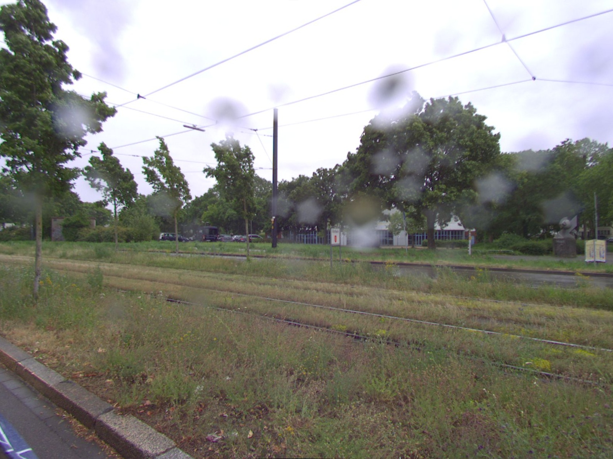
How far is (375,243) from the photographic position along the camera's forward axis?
3936 centimetres

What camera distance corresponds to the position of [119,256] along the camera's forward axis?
20369 millimetres

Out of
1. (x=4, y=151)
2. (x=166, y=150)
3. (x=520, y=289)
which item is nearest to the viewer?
(x=4, y=151)

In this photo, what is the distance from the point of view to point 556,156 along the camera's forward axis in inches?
2539

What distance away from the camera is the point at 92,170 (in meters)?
23.0

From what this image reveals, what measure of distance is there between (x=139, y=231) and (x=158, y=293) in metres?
38.2

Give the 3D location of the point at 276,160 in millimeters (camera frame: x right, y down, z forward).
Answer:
(-2494, -5485, 30879)

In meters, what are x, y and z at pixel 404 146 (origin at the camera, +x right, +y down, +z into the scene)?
(7.43, -6.17, 29.39)

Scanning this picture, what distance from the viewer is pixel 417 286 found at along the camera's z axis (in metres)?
10.4

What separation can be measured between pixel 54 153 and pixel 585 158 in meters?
79.2

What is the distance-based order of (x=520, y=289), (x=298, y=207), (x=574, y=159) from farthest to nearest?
1. (x=574, y=159)
2. (x=298, y=207)
3. (x=520, y=289)

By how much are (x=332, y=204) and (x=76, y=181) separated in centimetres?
3775

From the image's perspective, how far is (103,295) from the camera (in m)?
8.04

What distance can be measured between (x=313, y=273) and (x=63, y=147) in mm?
8216

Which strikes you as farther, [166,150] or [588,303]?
[166,150]

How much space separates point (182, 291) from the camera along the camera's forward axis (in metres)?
9.43

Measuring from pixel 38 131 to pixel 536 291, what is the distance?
10.9 m

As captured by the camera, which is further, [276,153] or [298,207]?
[298,207]

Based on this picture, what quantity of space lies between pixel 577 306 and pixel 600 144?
7113 cm

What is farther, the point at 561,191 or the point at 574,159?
the point at 574,159

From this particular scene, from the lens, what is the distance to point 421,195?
90.6 ft

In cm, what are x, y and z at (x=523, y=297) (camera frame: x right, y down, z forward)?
(493, 151, 885)

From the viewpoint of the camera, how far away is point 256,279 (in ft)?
41.8
